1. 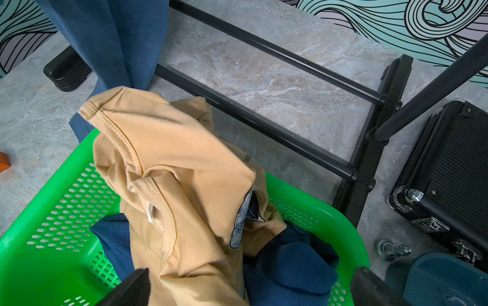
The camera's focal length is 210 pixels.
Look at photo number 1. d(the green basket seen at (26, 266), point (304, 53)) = 0.551 meters
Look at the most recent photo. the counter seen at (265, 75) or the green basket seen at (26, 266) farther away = The counter
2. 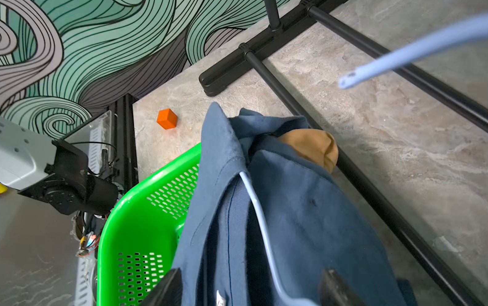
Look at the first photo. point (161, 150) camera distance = 0.195 meters
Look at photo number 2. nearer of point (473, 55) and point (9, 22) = Point (473, 55)
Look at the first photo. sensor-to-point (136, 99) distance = 0.222 meters
